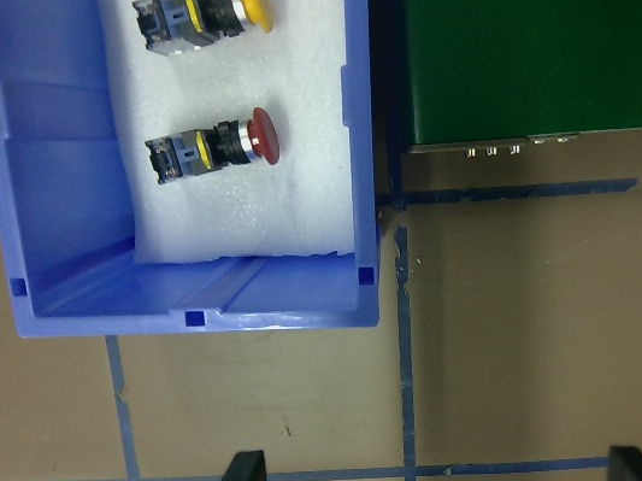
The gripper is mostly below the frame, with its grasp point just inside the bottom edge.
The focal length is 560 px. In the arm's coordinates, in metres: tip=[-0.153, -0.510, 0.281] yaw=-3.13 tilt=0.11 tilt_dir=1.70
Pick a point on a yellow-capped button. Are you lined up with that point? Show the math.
Yellow-capped button: at (206, 12)
Going straight down, the gripper lands at: (401, 252)
Offset right in the picture ~ -0.120 m
Offset up in the picture ~ 0.168 m
Picture right, in the arm's axes = (cos(yaw), sin(yaw)) = (cos(-3.13), sin(-3.13)) = (-1.000, -0.012)
Picture up, in the arm's axes = (-sin(yaw), cos(yaw)) = (0.012, -1.000)
Move = offset right * picture right + offset up * picture up = -0.120 * (-1.000, -0.012) + 0.168 * (0.012, -1.000) = (0.122, -0.167) m
New position = tip + move = (-0.153, -0.510) + (0.122, -0.167) = (-0.031, -0.677) m
Length of the move = sqrt(0.122**2 + (-0.167)**2) = 0.207 m
Lined up (within 0.02 m)? 0.207 >= 0.02, so no
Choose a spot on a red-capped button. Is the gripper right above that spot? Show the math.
Red-capped button: at (216, 151)
Going straight down, the gripper lands at: (401, 252)
Offset right in the picture ~ -0.121 m
Offset up in the picture ~ 0.083 m
Picture right, in the arm's axes = (cos(yaw), sin(yaw)) = (cos(-3.13), sin(-3.13)) = (-1.000, -0.012)
Picture up, in the arm's axes = (-sin(yaw), cos(yaw)) = (0.012, -1.000)
Move = offset right * picture right + offset up * picture up = -0.121 * (-1.000, -0.012) + 0.083 * (0.012, -1.000) = (0.122, -0.082) m
New position = tip + move = (-0.153, -0.510) + (0.122, -0.082) = (-0.031, -0.592) m
Length of the move = sqrt(0.122**2 + (-0.082)**2) = 0.147 m
Lined up (within 0.02 m)? 0.147 >= 0.02, so no
